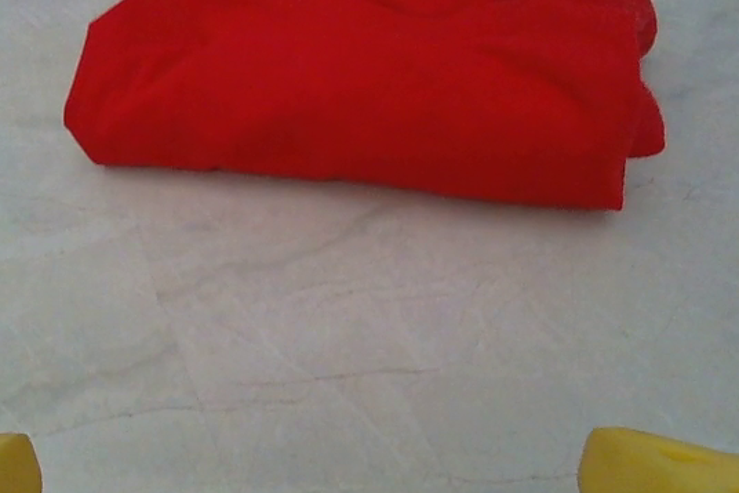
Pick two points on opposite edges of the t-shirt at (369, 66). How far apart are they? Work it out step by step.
Real size ≈ 21.2 cm
Edge pixels: (77, 66), (640, 66)
Size in pixels = 640 - 77 = 563 px
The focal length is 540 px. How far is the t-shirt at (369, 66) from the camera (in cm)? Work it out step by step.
Distance from the camera = focal length · real size / size in pixels = 540 · 21.2 / 563 = 20.3 cm
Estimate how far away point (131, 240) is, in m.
0.215
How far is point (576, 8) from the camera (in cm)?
18.9
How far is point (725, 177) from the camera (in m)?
0.204
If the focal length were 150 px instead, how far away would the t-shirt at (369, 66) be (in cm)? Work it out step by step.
Distance from the camera = focal length · real size / size in pixels = 150 · 21.2 / 563 = 5.6 cm
